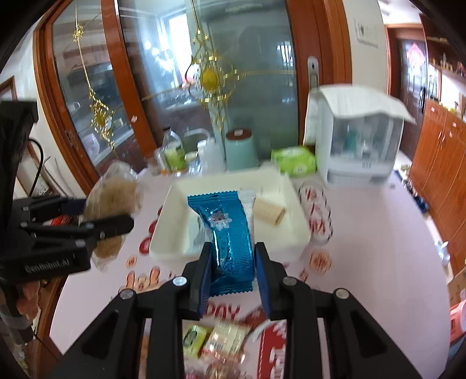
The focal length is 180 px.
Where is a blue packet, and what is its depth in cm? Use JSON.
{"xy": [230, 236], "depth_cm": 11.1}
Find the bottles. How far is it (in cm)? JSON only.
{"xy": [174, 157], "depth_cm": 61.9}
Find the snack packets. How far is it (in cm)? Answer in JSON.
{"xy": [221, 341], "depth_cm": 23.6}
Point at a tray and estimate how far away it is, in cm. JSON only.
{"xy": [171, 230], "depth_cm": 42.1}
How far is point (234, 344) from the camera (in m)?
0.228
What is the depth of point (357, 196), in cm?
43.9
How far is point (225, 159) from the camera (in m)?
0.626
